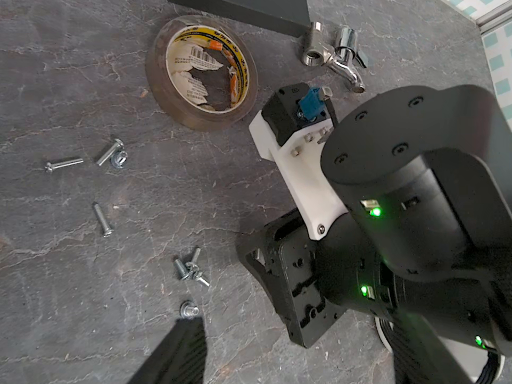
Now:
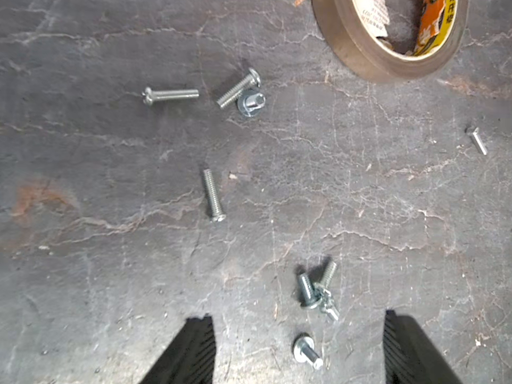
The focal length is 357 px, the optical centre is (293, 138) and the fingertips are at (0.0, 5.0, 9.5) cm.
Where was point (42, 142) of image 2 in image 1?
out of view
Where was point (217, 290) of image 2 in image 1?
[117, 281]
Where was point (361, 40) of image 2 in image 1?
[188, 109]
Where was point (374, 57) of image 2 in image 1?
[201, 116]
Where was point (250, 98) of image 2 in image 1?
[119, 157]
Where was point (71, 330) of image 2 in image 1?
[15, 323]
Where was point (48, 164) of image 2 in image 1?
out of view
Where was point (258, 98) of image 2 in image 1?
[124, 155]
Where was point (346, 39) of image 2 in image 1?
[177, 110]
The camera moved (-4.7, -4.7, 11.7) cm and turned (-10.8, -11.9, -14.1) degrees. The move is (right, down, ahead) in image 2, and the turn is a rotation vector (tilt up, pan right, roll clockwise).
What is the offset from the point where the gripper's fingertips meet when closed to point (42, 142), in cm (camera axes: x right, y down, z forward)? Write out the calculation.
Same point in image 1: out of view, so can't triangulate
Estimated depth ≈ 13.2 cm
Right of the camera = (x - centre x) × depth / focal length = (42 - 293) × 13.2 / 357 = -9.3 cm
Down from the camera = (y - centre y) × depth / focal length = (142 - 138) × 13.2 / 357 = 0.1 cm
From the fingertips = (right, down, depth) - fingertips = (-9.3, 0.1, 13.2) - (0.0, 5.0, 9.5) = (-9.3, -4.9, 3.7) cm
Between the fingers? no
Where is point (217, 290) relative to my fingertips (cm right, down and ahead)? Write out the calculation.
Same point in image 1: (117, 281)
Lens distortion: small
With the camera's turn undone = (117, 281) rotated by (10.8, 11.9, 14.1) degrees = (189, 168)
Shift in y = 168 - 290 = -122 px
Pixels from centre = 168 - 138 = 30 px
Depth = (focal length × move down - pixels from centre × move ahead) / shift = (357 × (-4.7) - 30 × 11.7) / (-122) = (-1677.9 - 351) / (-122) = -2028.9 / (-122) = 16.6 cm
Right of the camera ≈ -3.5 cm
Down from the camera ≈ 6.6 cm
From the fingertips = (right, down, depth) - fingertips = (-3.5, 6.6, 16.6) - (0.0, 5.0, 9.5) = (-3.5, 1.6, 7.1) cm
Between the fingers? no
